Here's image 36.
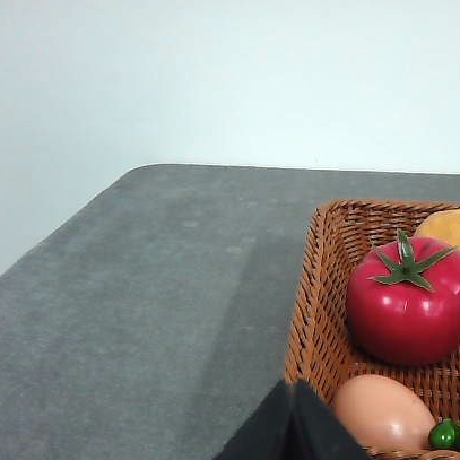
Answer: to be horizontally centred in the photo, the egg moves left.
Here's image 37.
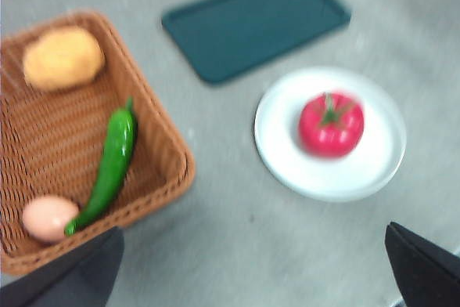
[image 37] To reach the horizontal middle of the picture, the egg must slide right.
